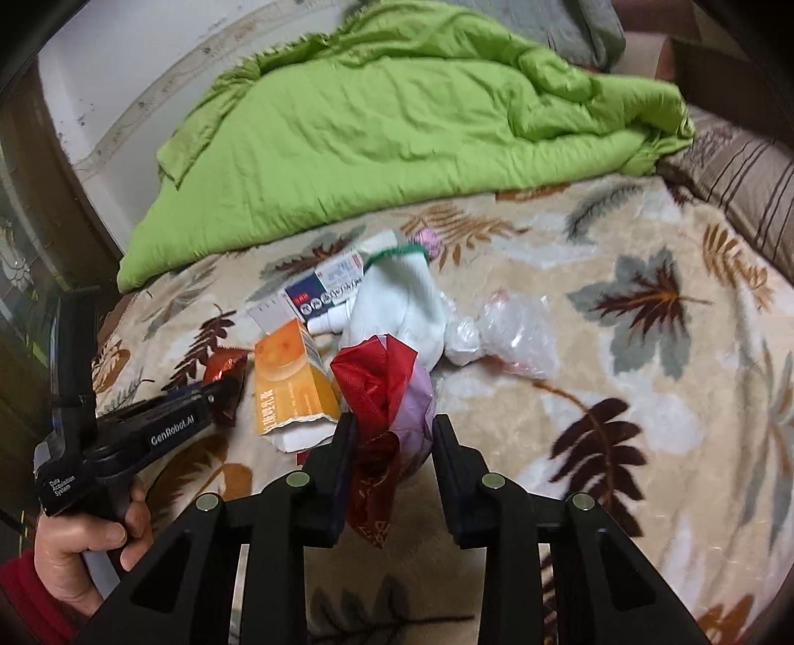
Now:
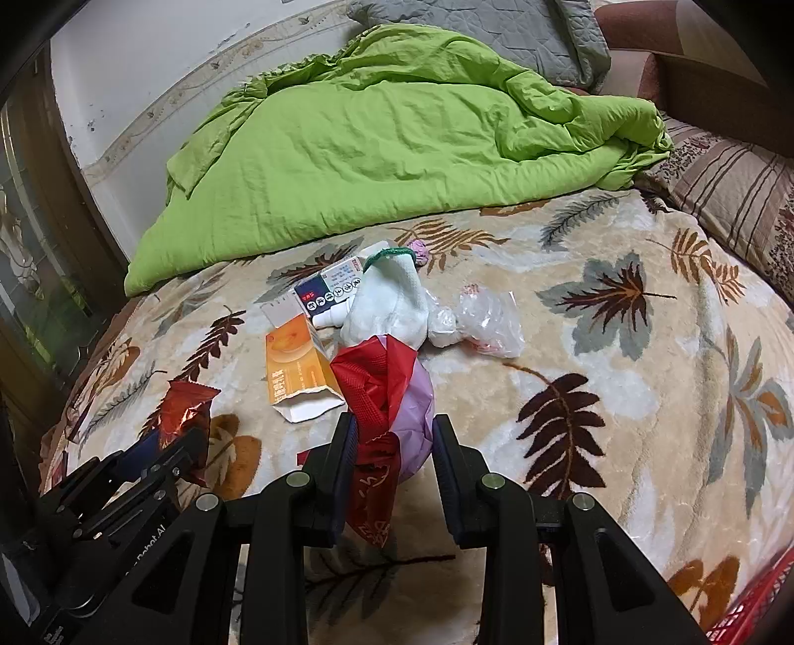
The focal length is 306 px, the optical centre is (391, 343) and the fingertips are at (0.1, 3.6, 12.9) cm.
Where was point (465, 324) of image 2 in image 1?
[491, 341]
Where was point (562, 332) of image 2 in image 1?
[599, 346]
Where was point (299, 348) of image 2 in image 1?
[291, 363]
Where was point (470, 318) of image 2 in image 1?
[497, 334]
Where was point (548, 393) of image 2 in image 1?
[584, 423]
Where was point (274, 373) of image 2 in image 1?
[263, 394]
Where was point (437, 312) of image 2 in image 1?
[456, 324]
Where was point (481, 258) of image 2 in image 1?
[503, 252]
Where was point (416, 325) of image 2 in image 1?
[431, 342]
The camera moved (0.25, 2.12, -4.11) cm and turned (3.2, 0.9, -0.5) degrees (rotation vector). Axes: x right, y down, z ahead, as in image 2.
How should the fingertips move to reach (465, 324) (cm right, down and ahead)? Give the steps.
Match in image 1: (491, 341)
Lens distortion: small
With the camera's turn undone = (491, 341) rotated by (-3.2, -0.9, 0.5) degrees = (486, 359)
Parallax in y = 359 - 324 = 35 px
Pixels from centre = 359 - 343 = 16 px
Depth = (focal length · move down - pixels from centre · move ahead) / parallax = (306 · 2.12 - 16 · (-4.11)) / 35 = (648.72 - (-65.76)) / 35 = 714.48 / 35 = 20.4 cm
Right of the camera ≈ 5.1 cm
Down from the camera ≈ -1.3 cm
From the fingertips = (right, down, depth) - fingertips = (5.1, -1.3, 20.4) - (0.1, 3.6, 12.9) = (5.0, -4.9, 7.5) cm
Between the fingers? no
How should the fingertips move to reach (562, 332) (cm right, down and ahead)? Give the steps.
Match in image 1: (599, 346)
Lens distortion: large, but it mostly cancels out here
With the camera's turn undone = (599, 346) rotated by (-3.2, -0.9, 0.5) degrees = (592, 365)
Parallax in y = 365 - 332 = 33 px
Pixels from centre = 365 - 343 = 22 px
Depth = (focal length · move down - pixels from centre · move ahead) / parallax = (306 · 2.12 - 22 · (-4.11)) / 33 = (648.72 - (-90.42)) / 33 = 739.14 / 33 = 22.4 cm
Right of the camera ≈ 14.1 cm
Down from the camera ≈ -0.9 cm
From the fingertips = (right, down, depth) - fingertips = (14.1, -0.9, 22.4) - (0.1, 3.6, 12.9) = (14.0, -4.5, 9.5) cm
Between the fingers? no
